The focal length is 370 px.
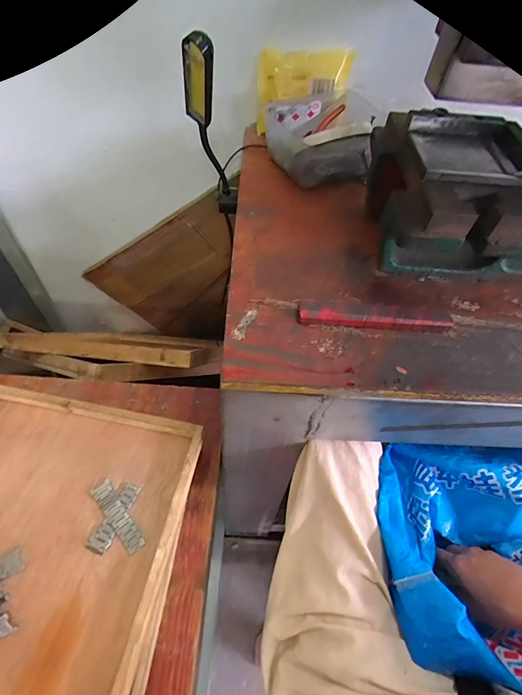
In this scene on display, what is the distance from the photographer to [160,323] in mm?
1042

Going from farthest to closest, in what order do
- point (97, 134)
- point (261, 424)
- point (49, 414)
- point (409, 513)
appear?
point (97, 134) > point (49, 414) > point (409, 513) > point (261, 424)

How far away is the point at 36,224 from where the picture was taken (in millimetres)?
818

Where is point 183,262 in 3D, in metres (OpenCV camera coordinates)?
(-0.180, -0.199, 0.866)

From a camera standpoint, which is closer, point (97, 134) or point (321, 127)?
point (321, 127)

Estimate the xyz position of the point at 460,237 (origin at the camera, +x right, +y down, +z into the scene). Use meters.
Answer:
(0.179, -0.098, 0.334)

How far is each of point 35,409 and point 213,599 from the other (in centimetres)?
51.4

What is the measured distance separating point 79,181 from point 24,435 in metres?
0.507

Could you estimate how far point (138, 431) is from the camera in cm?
48.2

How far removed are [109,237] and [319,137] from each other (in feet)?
1.823

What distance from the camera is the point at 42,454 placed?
1.528ft

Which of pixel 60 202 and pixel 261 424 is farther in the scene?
pixel 60 202

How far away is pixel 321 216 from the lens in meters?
0.479

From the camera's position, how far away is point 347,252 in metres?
0.433

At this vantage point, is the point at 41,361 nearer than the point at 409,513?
No

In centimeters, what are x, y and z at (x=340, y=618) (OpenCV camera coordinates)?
(7.6, 26.2, 35.8)

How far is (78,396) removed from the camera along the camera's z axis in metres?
0.554

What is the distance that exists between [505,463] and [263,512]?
463mm

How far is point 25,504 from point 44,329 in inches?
26.57

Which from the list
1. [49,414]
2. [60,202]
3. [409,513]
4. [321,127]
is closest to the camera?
[409,513]

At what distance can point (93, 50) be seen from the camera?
1.897 feet

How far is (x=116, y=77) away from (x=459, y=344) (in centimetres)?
64.1

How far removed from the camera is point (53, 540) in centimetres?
41.0
